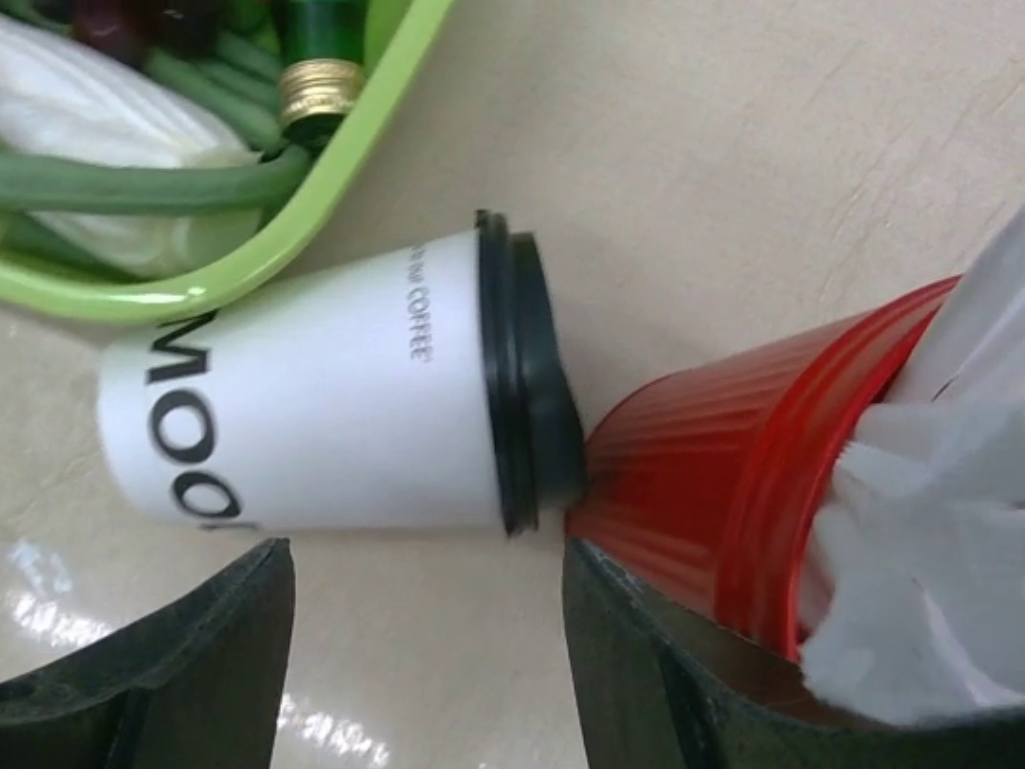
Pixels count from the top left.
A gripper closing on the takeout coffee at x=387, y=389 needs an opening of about 6.9 cm.
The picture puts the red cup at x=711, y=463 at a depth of 14.8 cm.
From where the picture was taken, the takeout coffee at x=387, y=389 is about 17.6 cm away.
